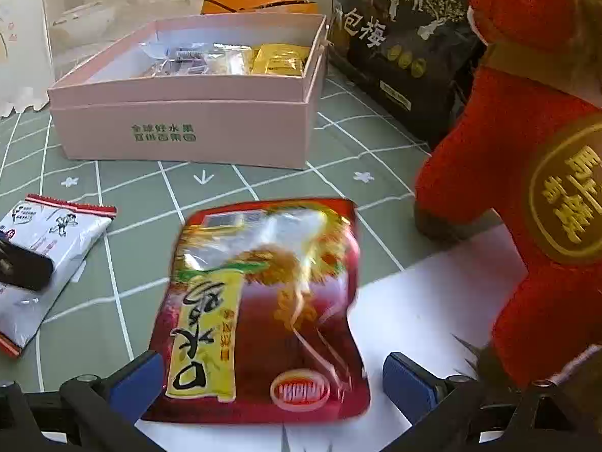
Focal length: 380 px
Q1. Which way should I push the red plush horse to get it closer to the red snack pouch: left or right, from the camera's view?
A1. Left.

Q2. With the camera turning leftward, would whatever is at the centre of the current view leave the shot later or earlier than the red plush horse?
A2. Later.

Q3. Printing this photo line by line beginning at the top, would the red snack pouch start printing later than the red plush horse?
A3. Yes.

